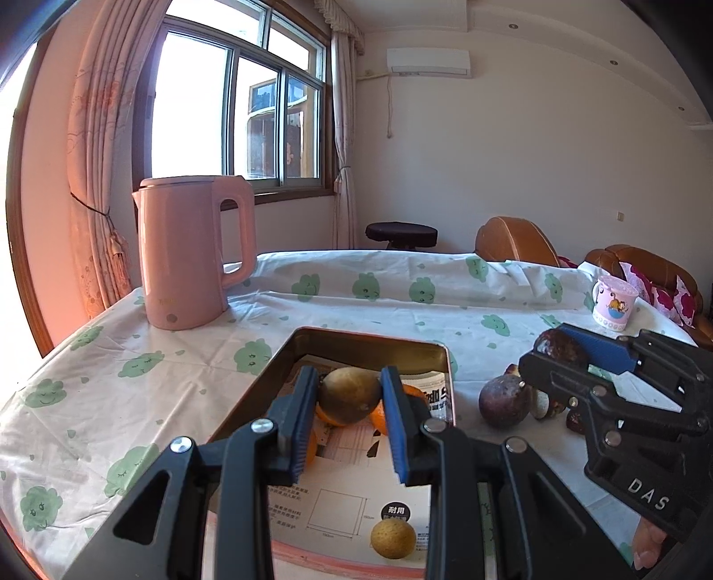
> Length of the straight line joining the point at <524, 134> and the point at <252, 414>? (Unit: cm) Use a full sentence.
The segment joining the point at <524, 134> and the point at <252, 414> has a length of 280 cm.
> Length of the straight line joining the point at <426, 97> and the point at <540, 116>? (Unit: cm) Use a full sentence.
The segment joining the point at <426, 97> and the point at <540, 116> has a length of 112 cm.
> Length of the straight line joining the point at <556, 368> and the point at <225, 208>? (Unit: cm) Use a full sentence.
The segment joining the point at <556, 368> and the point at <225, 208> has a length of 143 cm.
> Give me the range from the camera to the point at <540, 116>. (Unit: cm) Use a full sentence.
The camera sees the point at <540, 116> at a depth of 158 cm.
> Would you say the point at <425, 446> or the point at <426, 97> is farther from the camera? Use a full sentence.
Of the pair the point at <425, 446> and the point at <426, 97>, the one farther out is the point at <426, 97>.
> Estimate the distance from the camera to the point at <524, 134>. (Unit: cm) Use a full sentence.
The point at <524, 134> is at a depth of 173 cm.
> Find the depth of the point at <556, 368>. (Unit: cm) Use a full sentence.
By my estimate, the point at <556, 368> is 10 cm from the camera.
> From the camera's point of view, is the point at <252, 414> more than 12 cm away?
yep
